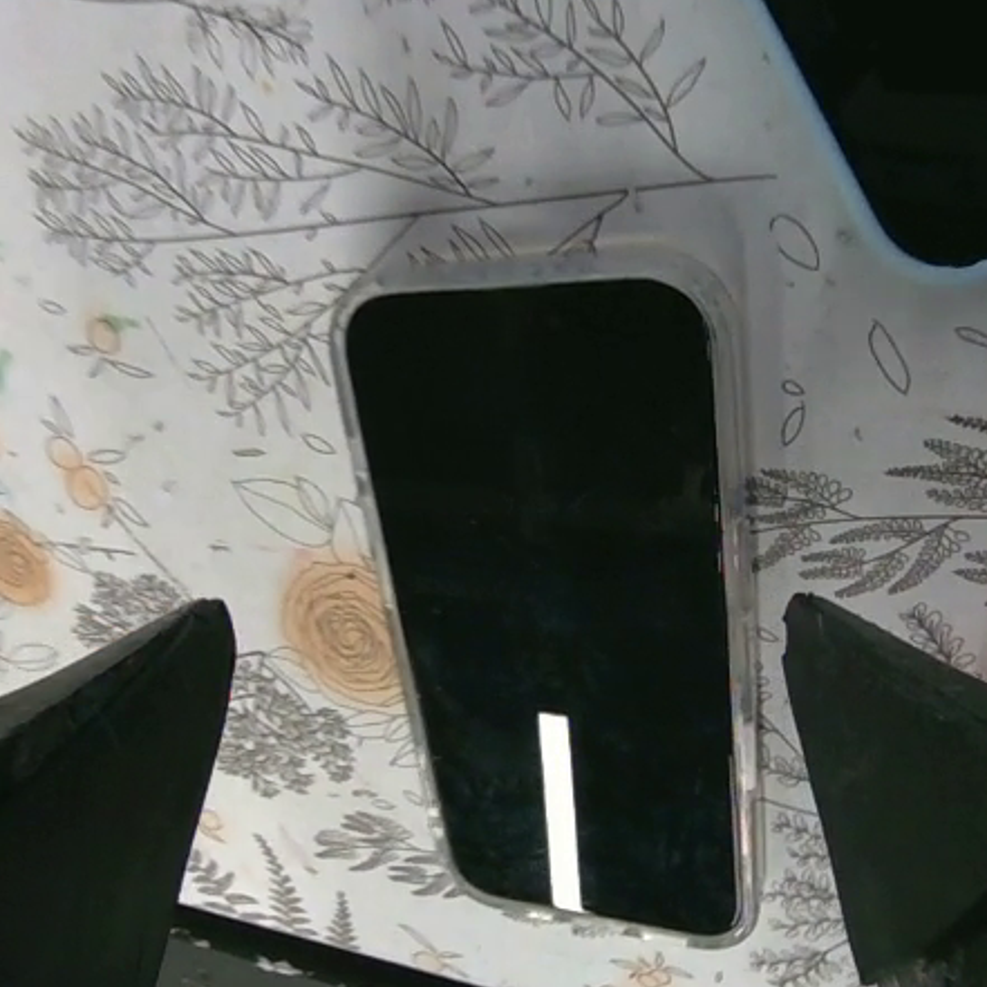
Hey, is the phone seen at (538, 406) within 0.8 inches of your fingertips right now?
no

